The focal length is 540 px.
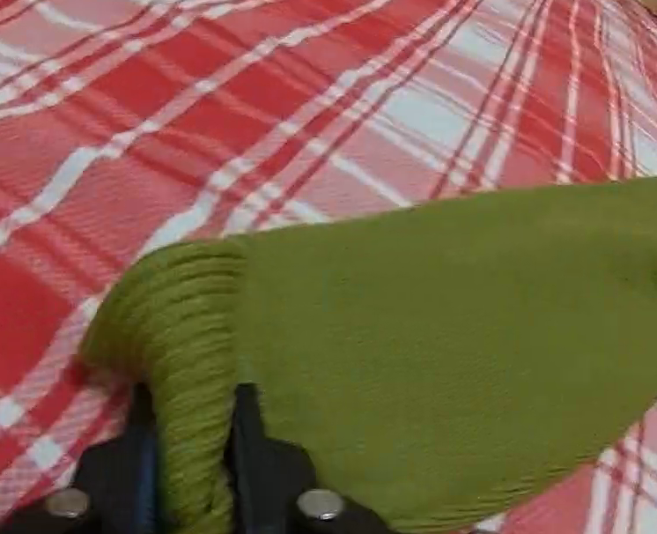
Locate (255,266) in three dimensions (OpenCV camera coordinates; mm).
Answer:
(-20, 0, 150)

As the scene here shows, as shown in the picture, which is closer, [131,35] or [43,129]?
[43,129]

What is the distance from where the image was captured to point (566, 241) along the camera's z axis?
0.206m

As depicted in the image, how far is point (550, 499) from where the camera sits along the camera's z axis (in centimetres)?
14.0

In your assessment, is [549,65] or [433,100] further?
[549,65]

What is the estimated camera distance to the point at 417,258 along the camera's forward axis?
0.168 meters

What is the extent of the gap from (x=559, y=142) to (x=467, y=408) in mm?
224

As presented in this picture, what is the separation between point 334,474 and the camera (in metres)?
0.116

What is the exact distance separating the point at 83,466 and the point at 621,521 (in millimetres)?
161

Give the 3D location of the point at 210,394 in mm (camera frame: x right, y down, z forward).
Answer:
(-23, 26, 104)

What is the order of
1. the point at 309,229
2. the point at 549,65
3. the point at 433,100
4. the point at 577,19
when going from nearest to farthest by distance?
the point at 309,229 → the point at 433,100 → the point at 549,65 → the point at 577,19

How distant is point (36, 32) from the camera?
198 mm

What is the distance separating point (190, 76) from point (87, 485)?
0.179m

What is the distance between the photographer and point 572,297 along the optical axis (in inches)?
7.38

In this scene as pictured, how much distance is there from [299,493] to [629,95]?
50.5 cm

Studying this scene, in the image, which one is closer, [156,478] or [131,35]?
[156,478]

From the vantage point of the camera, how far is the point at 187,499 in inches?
3.49

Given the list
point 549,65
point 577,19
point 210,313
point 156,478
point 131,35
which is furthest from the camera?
point 577,19

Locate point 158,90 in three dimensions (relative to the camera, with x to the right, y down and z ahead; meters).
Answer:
(-0.065, -0.071, 0.198)

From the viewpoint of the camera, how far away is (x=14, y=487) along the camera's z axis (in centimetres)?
9.7

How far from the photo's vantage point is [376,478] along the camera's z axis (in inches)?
4.71

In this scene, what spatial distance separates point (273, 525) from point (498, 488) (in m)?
0.080

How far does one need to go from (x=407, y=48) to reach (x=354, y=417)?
0.846 feet
